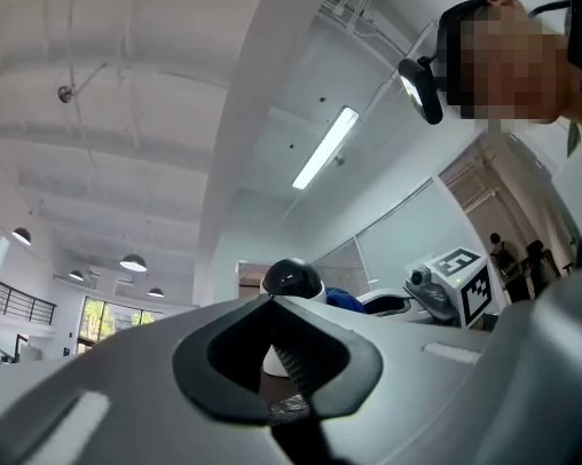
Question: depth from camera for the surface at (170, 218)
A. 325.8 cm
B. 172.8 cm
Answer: A

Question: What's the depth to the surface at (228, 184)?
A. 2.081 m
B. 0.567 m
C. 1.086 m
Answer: C

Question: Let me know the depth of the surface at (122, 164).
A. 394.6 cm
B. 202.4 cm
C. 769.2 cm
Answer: B

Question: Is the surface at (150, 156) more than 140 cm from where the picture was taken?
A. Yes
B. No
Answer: A

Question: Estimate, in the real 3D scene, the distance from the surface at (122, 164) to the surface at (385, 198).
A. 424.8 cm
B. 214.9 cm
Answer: A

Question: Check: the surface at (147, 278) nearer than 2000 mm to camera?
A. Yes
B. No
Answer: B

